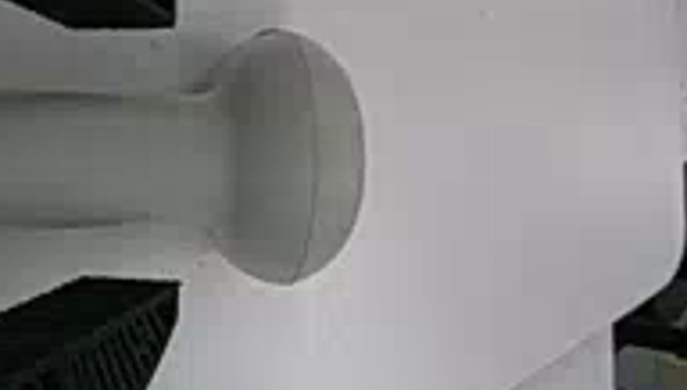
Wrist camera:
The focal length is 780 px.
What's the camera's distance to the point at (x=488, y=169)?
About 14.0in.
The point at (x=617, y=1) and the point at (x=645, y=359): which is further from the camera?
The point at (x=645, y=359).
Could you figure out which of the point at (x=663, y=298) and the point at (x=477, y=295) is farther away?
The point at (x=663, y=298).
